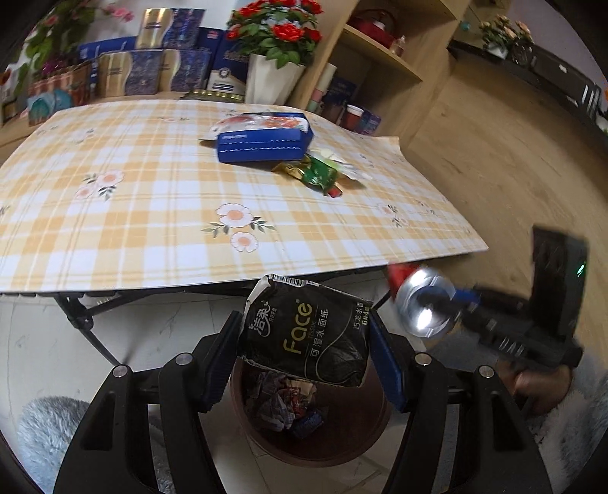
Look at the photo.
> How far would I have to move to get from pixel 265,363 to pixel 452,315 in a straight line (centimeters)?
15.0 cm
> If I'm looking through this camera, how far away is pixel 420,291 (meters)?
0.180 m
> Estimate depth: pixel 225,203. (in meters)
0.246 m
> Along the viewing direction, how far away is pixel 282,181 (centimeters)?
32.3 cm
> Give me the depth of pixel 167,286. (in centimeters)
15.9 cm
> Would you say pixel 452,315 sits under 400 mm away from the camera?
yep
